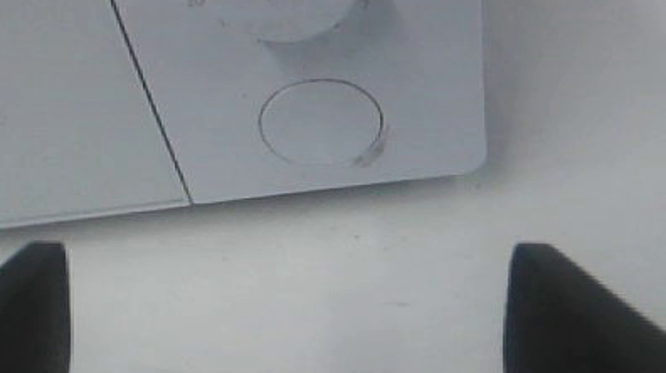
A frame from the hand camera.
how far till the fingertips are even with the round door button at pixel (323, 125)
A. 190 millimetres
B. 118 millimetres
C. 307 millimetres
B

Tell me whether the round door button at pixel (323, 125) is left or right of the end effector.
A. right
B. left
A

